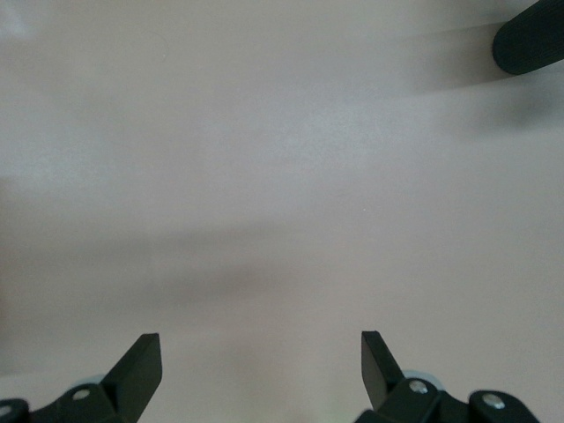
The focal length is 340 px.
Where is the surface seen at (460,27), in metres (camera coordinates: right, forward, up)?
(0.311, 0.596, 0.327)

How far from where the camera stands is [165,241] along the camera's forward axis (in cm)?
64.3

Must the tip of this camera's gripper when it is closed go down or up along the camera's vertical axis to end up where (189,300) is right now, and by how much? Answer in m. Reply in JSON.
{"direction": "down", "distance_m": 0.108}

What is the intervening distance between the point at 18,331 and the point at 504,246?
957 mm

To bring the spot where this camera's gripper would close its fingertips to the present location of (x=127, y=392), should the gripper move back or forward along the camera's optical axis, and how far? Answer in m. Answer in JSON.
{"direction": "back", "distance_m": 0.045}

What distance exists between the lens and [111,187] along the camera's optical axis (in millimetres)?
632

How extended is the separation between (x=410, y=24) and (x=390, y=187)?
0.288 metres

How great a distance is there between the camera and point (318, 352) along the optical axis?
0.667 m

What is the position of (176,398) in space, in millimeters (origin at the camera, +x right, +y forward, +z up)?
(-216, 680, -374)

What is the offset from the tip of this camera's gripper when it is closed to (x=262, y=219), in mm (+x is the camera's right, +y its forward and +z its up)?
(-30, 474, 47)

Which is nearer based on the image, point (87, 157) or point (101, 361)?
point (87, 157)

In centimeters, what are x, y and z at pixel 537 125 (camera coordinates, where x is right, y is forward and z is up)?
(46.0, 61.5, 15.9)

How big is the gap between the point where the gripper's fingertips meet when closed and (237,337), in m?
0.539

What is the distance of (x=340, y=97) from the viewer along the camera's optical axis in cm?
61.1

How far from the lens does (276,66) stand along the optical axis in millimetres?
606

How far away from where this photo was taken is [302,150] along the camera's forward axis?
24.50 inches

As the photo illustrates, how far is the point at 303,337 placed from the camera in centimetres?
66.4

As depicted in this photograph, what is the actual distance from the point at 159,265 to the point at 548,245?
0.739 metres

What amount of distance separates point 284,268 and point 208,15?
47.5 cm

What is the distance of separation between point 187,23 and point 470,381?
865mm

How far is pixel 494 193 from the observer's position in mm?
629

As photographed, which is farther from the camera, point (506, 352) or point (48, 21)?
point (506, 352)

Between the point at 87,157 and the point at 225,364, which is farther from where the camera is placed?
the point at 225,364

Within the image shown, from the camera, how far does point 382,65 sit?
60.4 centimetres

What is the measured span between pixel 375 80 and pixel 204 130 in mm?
320
